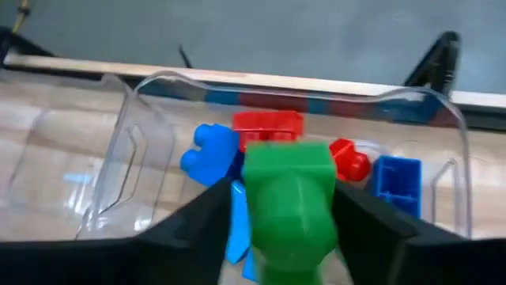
Input: How big is the gap between the gripper tips and the green block seen at 288,201? In centimeters, please. Digits only.
Output: 3.0
